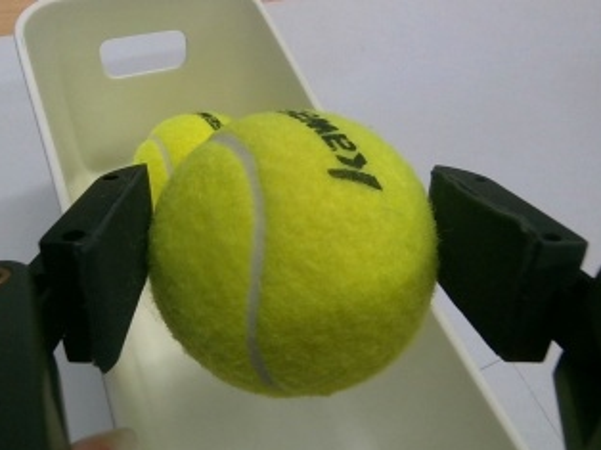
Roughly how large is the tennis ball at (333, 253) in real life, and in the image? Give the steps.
Real size ≈ 5.6 cm
Endpoints: (150, 253), (435, 253)
Size in pixels = 435 - 150 = 285 px
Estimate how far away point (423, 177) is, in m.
0.27
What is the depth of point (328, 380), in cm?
7.6
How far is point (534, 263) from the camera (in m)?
0.07
